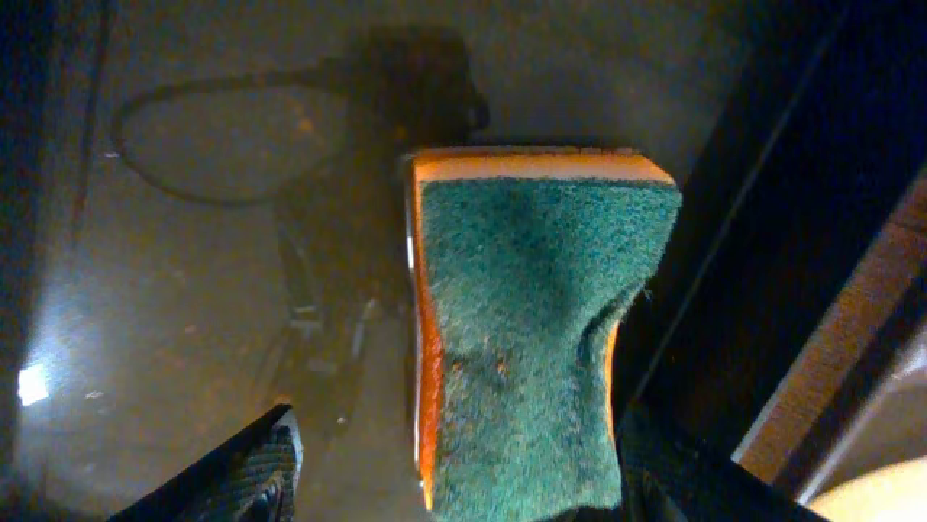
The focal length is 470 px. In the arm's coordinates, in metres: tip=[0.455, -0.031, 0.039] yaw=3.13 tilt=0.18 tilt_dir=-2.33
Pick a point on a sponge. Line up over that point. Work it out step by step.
Sponge: pixel (529, 319)
Where the gripper would land: (453, 386)
Offset right in the picture ≈ 0.017 m
Offset up in the picture ≈ 0.016 m
Picture right, in the arm's axes = (cos(yaw), sin(yaw)) = (cos(3.13), sin(3.13)) = (-1.000, 0.012)
Picture up, in the arm's axes = (-sin(yaw), cos(yaw)) = (-0.012, -1.000)
Move = offset right × picture right + offset up × picture up = 0.017 × (-1.000, 0.012) + 0.016 × (-0.012, -1.000) = (-0.017, -0.016) m
New position = tip + move = (0.455, -0.031) + (-0.017, -0.016) = (0.438, -0.047) m
Length of the move = √((-0.017)² + (-0.016)²) = 0.023 m
Already lined up (within 0.02 m)? 0.023 ≥ 0.02, so no
